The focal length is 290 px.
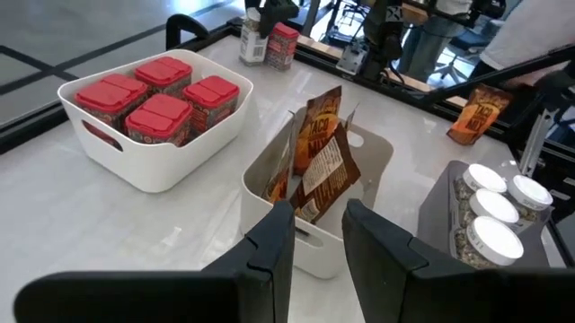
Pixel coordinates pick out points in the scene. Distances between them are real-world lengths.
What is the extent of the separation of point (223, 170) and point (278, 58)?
359 mm

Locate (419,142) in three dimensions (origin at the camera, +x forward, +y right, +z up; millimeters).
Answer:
(578, 257, 45)

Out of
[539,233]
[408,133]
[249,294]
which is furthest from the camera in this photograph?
[408,133]

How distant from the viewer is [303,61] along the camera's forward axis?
2.382ft

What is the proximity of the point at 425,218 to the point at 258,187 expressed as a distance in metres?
0.232

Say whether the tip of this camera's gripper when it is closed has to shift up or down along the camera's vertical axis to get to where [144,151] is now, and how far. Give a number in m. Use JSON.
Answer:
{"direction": "up", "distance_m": 0.032}

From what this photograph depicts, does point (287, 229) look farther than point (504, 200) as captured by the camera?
No

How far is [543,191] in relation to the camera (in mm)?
340

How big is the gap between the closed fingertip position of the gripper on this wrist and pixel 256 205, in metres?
0.171

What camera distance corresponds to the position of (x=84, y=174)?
0.334m

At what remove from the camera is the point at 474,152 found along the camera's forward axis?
1.982 ft

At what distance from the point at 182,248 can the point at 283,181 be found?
0.410 feet

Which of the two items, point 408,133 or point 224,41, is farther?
point 224,41

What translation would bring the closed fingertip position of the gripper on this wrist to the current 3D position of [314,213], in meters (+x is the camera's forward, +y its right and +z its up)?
(0.199, 0.015, -0.033)

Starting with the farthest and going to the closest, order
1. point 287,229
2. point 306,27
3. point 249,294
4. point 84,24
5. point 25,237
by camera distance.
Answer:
1. point 84,24
2. point 306,27
3. point 25,237
4. point 287,229
5. point 249,294

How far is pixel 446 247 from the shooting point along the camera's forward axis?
286 mm

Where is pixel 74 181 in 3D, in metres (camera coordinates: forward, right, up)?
(0.324, -0.243, -0.019)

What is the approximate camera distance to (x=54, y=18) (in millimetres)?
2351

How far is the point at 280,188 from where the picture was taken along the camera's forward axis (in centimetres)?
31.1

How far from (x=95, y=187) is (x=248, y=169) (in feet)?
0.602

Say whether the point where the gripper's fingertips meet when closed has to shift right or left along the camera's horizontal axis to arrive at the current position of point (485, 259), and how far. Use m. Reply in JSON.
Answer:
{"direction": "right", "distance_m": 0.165}

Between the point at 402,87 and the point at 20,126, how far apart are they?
28.39 inches

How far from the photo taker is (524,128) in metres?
0.670

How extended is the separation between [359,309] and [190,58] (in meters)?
0.400

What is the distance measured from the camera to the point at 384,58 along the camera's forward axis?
0.663 metres

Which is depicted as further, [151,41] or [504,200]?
[151,41]

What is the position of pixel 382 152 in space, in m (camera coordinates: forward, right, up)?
(0.395, 0.125, 0.016)
